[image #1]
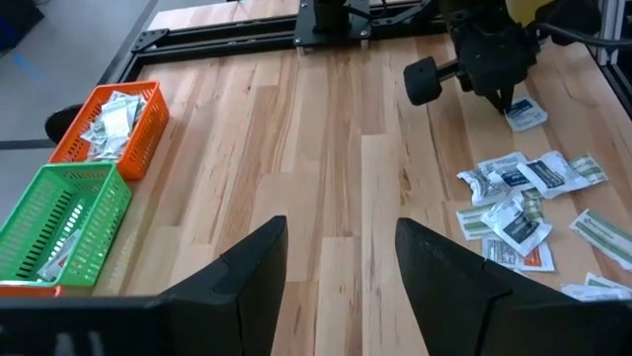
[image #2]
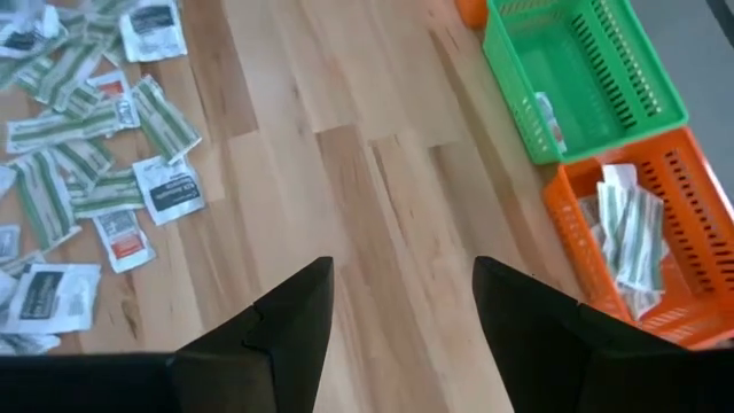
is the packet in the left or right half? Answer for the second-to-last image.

Right.

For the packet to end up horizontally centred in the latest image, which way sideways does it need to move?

Right.

